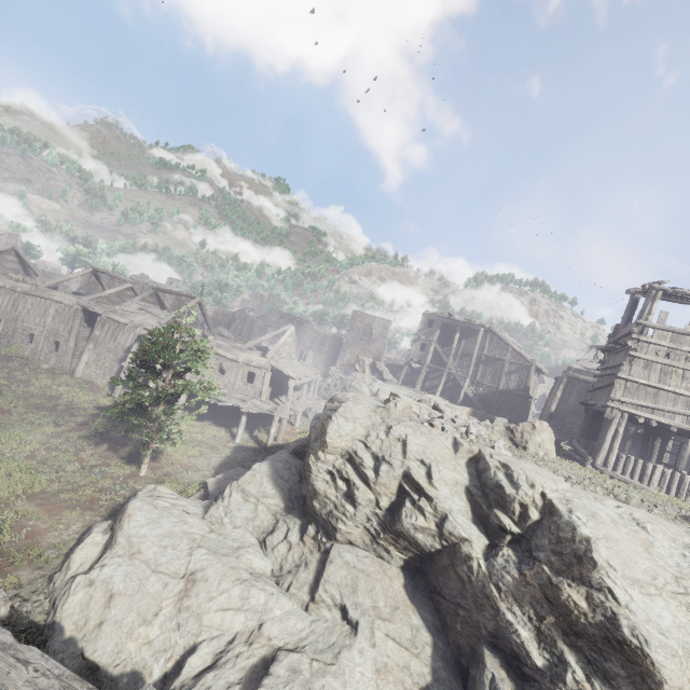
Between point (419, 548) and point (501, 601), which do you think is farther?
point (419, 548)

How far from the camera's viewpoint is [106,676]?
7.57 m

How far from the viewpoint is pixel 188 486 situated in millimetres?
16406

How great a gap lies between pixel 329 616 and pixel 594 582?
6247mm

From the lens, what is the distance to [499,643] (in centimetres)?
761

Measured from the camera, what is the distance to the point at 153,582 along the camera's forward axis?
29.7 feet

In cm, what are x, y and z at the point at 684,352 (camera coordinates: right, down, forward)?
(1381, 29, 1405)

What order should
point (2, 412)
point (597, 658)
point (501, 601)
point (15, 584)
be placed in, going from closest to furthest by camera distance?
point (597, 658) < point (501, 601) < point (15, 584) < point (2, 412)

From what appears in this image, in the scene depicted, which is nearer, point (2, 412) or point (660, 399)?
point (660, 399)

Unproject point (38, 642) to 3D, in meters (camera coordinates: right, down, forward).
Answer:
(-7.19, 6.96, 8.09)

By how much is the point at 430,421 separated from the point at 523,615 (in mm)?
5812

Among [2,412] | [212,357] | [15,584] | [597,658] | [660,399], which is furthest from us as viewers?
[212,357]

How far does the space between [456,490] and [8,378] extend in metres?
29.3

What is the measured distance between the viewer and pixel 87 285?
45.9 meters

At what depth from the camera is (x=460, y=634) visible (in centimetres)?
838

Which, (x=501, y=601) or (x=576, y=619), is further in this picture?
(x=501, y=601)

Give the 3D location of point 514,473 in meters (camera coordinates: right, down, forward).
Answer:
(4.71, 3.58, 9.58)

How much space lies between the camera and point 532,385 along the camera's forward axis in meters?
34.5

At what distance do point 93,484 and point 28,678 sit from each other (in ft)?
44.4

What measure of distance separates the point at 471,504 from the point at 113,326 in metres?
29.1

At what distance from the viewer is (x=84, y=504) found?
43.5ft

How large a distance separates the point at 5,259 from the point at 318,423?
1604 inches

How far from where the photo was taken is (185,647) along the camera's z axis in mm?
7930
